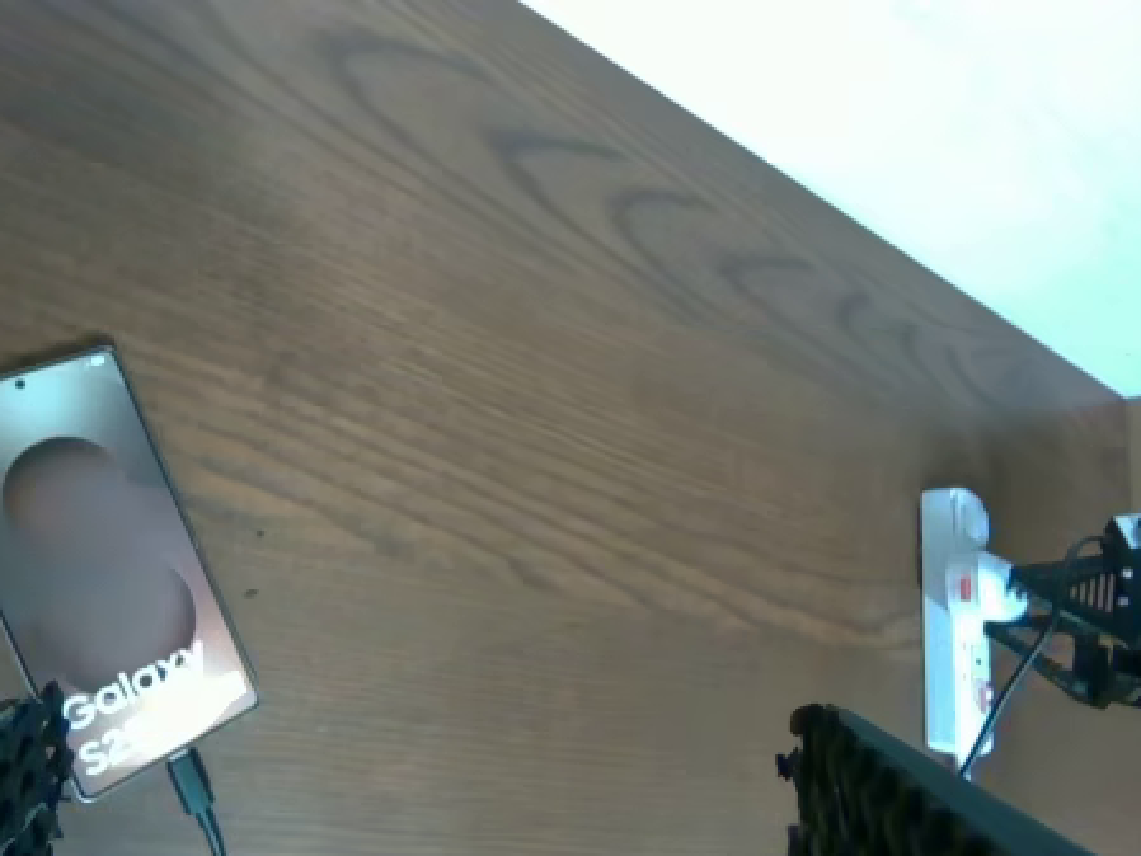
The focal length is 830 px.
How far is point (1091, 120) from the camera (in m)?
0.55
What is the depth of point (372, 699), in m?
0.39
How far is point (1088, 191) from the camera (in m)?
0.62
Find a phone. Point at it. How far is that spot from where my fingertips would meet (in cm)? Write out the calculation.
Where the fingertips would meet: at (441, 750), depth: about 9.5 cm
Phone: at (49, 468), depth: about 31.8 cm
Ahead = object depth - fingertip depth = 31.8 - 9.5 = 22.3 cm
Right of the fingertips: about -15.3 cm
Down from the fingertips: about -3.0 cm
Straight-line distance = sqrt(ahead^2 + right^2 + down^2) = sqrt(22.3^2 + (-15.3)^2 + (-3.0)^2) = 27.2 cm
